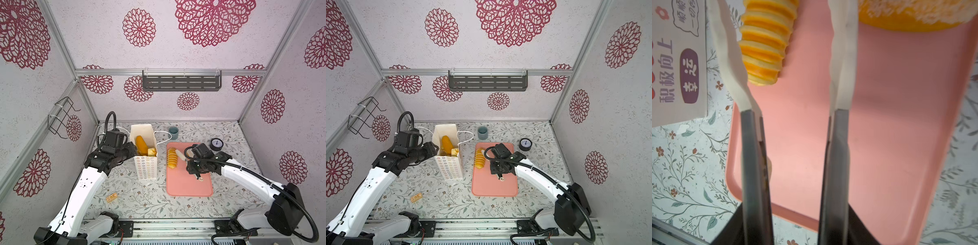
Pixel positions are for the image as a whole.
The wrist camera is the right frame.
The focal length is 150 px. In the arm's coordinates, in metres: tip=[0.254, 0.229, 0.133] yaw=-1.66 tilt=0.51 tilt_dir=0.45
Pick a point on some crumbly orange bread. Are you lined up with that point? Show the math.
Crumbly orange bread: at (915, 2)
Spot straight below the gripper: (815, 145)
Error right in the picture ≈ 0.092 m
Error up in the picture ≈ 0.137 m
Picture right, in the arm's axes = (cos(yaw), sin(yaw)) = (cos(-1.66), sin(-1.66)) = (-0.089, -0.996)
Picture up, in the arm's axes = (-sin(yaw), cos(yaw)) = (0.996, -0.089)
Move = error right * picture right + error up * picture up = 0.092 * (-0.089, -0.996) + 0.137 * (0.996, -0.089) = (0.128, -0.104) m
Goal = tip + move = (0.254, 0.229) + (0.128, -0.104) = (0.382, 0.125) m
Length of the move = sqrt(0.128^2 + (-0.104)^2) = 0.165 m
Lined up (within 0.02 m)? 0.165 >= 0.02, so no
